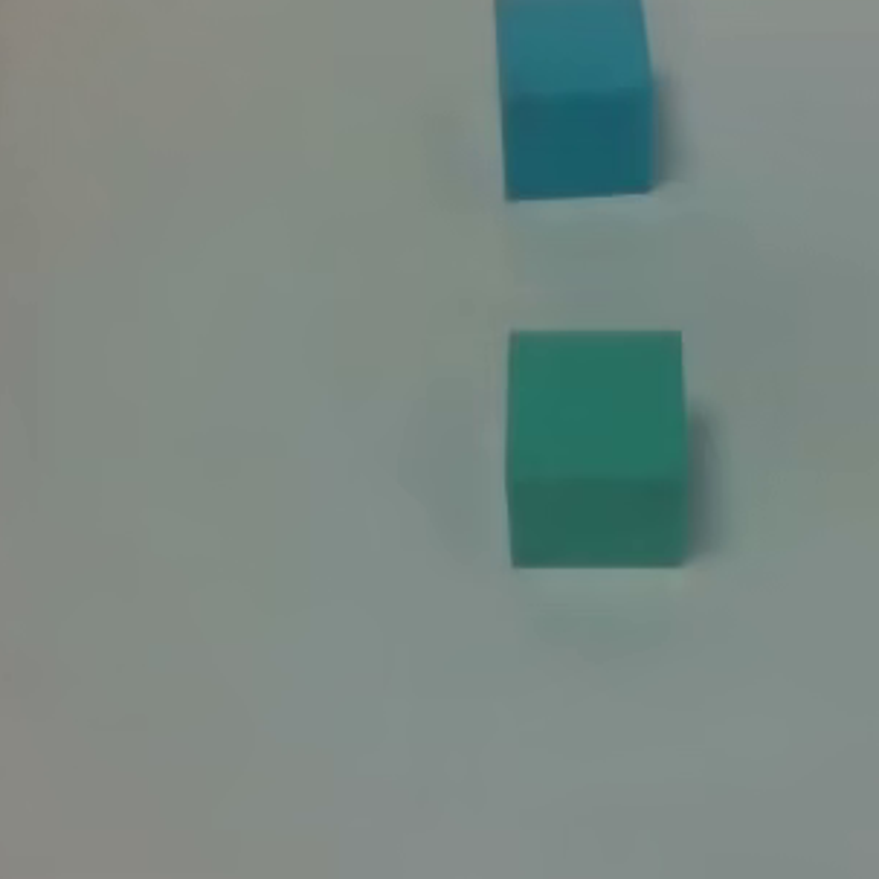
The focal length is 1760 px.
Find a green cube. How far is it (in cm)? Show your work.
Location: (599, 445)
Edges: (597, 332), (597, 567)
Apparent span = 567 - 332 = 235 px
Physical span ≈ 5.4 cm
Depth = focal length × physical span / apparent span = 1760 × 5.4 / 235 = 40.4 cm
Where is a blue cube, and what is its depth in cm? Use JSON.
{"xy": [575, 88], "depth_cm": 45.6}
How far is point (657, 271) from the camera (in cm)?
47.0
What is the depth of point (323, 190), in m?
0.490
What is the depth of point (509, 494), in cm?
39.2
